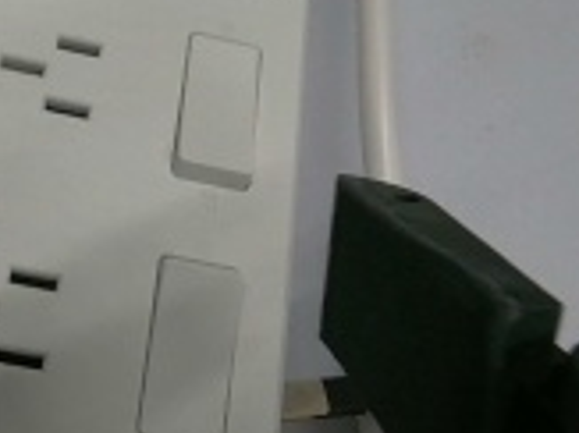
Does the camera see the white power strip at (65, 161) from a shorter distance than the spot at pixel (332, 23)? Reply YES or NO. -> YES
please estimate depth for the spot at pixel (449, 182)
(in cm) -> 18.0 cm
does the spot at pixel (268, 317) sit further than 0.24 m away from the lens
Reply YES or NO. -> NO
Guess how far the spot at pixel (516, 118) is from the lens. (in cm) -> 19.3 cm
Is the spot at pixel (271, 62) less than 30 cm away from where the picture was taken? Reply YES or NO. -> YES
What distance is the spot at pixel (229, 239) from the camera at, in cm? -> 13.0 cm
